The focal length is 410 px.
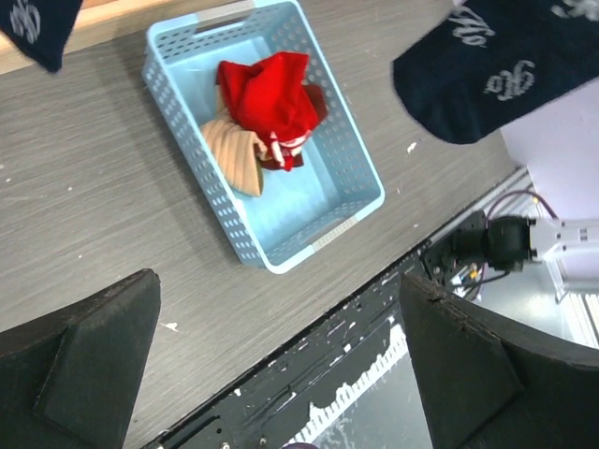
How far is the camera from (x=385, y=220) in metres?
0.67

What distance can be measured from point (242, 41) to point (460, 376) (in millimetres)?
546

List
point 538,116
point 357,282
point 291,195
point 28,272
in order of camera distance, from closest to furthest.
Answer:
point 28,272, point 291,195, point 357,282, point 538,116

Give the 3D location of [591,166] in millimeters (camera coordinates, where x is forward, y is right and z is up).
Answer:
(819, 579, 114)

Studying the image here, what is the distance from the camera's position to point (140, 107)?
1.550 feet

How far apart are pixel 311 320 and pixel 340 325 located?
5.1 centimetres

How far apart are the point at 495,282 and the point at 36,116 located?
2.634 feet

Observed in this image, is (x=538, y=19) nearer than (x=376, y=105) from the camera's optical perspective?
Yes

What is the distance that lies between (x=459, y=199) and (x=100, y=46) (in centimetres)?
64.0

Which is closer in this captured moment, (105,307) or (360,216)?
(105,307)

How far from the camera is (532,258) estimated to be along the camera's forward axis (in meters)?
0.62

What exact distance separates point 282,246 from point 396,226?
24.1 centimetres

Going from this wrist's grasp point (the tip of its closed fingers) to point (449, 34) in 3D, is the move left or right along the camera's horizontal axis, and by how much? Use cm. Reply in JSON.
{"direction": "right", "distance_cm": 8.9}

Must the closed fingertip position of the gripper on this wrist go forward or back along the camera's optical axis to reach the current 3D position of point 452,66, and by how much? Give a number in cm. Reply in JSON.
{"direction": "forward", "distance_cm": 8.3}

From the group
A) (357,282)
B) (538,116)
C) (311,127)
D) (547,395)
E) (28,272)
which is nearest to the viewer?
(547,395)

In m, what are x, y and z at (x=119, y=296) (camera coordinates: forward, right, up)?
(0.111, -0.051, -0.020)

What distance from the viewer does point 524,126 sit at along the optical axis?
0.86 meters

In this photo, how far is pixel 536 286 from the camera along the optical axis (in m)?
0.88

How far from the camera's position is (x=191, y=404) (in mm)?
467

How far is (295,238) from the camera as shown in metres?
0.54

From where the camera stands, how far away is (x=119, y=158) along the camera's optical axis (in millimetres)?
453

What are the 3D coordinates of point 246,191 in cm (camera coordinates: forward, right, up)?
(50.4, -6.6, 4.1)

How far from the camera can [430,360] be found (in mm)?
118

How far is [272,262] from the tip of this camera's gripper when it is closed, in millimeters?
324

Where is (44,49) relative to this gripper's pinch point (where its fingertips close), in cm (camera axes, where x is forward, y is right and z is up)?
(8.1, -14.1, 12.2)

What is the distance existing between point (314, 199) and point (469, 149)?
402 millimetres

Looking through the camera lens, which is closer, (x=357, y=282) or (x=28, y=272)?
(x=28, y=272)
